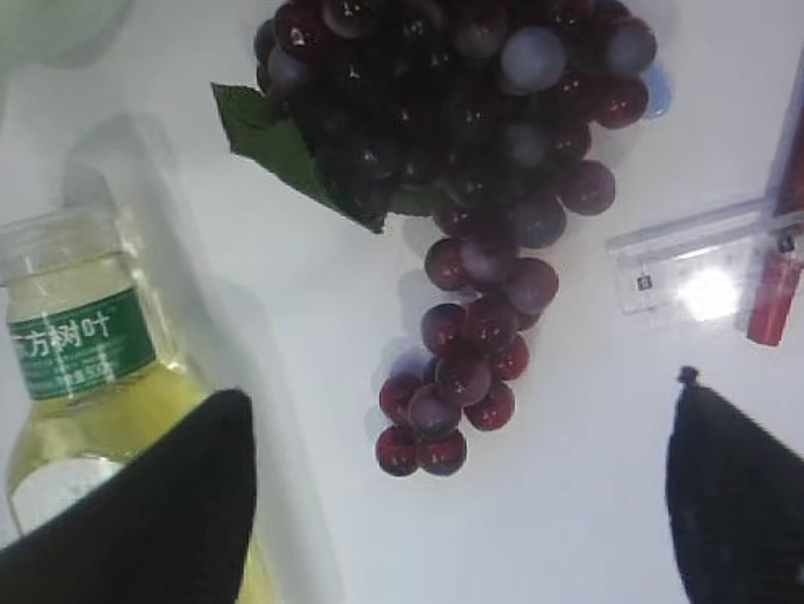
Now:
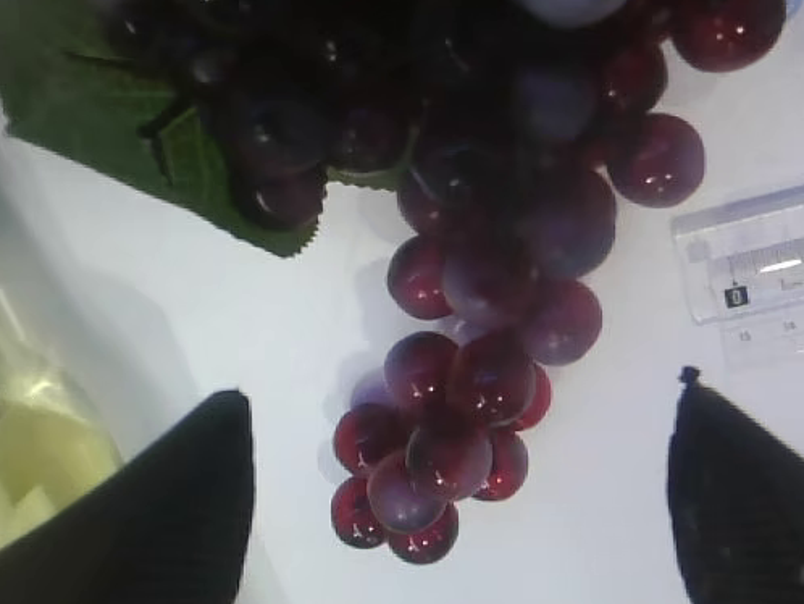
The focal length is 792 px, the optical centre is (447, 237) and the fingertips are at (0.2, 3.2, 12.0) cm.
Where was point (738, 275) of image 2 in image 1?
[644, 268]
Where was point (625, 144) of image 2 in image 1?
[569, 178]
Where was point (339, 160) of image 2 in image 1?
[403, 179]
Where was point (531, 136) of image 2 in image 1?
[513, 166]
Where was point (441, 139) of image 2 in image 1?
[463, 167]
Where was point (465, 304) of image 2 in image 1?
[475, 266]
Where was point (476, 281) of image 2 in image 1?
[482, 249]
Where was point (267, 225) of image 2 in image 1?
[361, 212]
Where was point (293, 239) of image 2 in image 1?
[374, 224]
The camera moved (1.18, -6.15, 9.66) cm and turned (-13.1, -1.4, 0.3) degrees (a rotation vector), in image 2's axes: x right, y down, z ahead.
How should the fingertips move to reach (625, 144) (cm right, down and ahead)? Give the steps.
Same point in image 1: (569, 178)
Lens distortion: small
Corrected for the turn = (569, 178) rotated by (13.1, 1.4, -0.3) degrees = (594, -12)
Parallax in y = -12 - 144 = -156 px
Pixels from centre = -12 - 237 = -249 px
Depth = (focal length * move down - pixels from centre * move ahead) / parallax = (792 * (-6.15) - (-249) * 9.66) / (-156) = (-4870.8 - (-2405.34)) / (-156) = -2465.46 / (-156) = 15.8 cm
Right of the camera = (x - centre x) * depth / focal length = (625 - 447) * 15.8 / 792 = 3.6 cm
Down from the camera = (y - centre y) * depth / focal length = (144 - 237) * 15.8 / 792 = -1.9 cm
From the fingertips = (right, down, depth) - fingertips = (3.6, -1.9, 15.8) - (0.2, 3.2, 12.0) = (3.4, -5.1, 3.8) cm
Between the fingers? no
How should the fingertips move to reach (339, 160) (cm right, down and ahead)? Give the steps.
Same point in image 1: (403, 179)
Lens distortion: small
Corrected for the turn = (403, 179) rotated by (13.1, 1.4, -0.3) degrees = (420, -9)
Parallax in y = -9 - 160 = -169 px
Pixels from centre = -9 - 237 = -246 px
Depth = (focal length * move down - pixels from centre * move ahead) / parallax = (792 * (-6.15) - (-246) * 9.66) / (-169) = (-4870.8 - (-2376.36)) / (-169) = -2494.44 / (-169) = 14.8 cm
Right of the camera = (x - centre x) * depth / focal length = (339 - 447) * 14.8 / 792 = -2.0 cm
Down from the camera = (y - centre y) * depth / focal length = (160 - 237) * 14.8 / 792 = -1.4 cm
From the fingertips = (right, down, depth) - fingertips = (-2.0, -1.4, 14.8) - (0.2, 3.2, 12.0) = (-2.2, -4.6, 2.8) cm
Between the fingers? no
